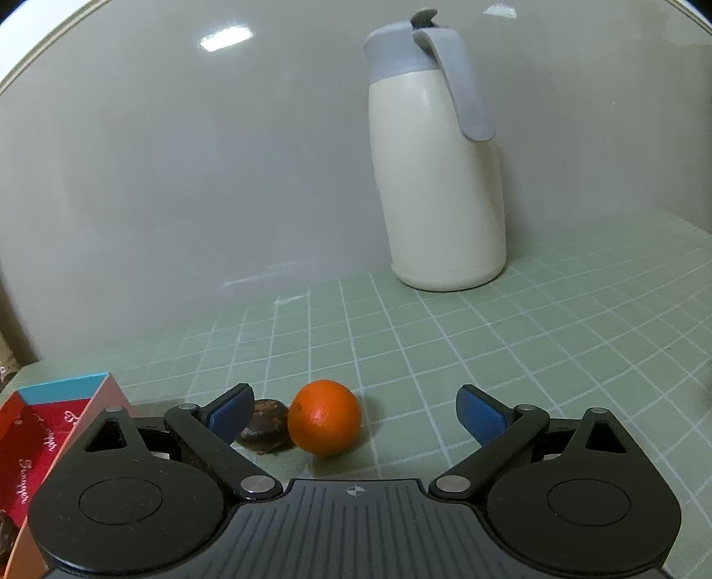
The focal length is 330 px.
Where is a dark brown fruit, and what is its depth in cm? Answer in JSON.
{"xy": [265, 433], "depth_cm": 17.1}
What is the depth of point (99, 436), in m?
0.068
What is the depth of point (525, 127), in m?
0.356
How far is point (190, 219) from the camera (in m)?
0.380
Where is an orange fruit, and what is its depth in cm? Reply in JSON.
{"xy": [325, 413], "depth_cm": 16.1}
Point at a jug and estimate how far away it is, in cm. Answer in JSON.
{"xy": [436, 167], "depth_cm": 25.4}
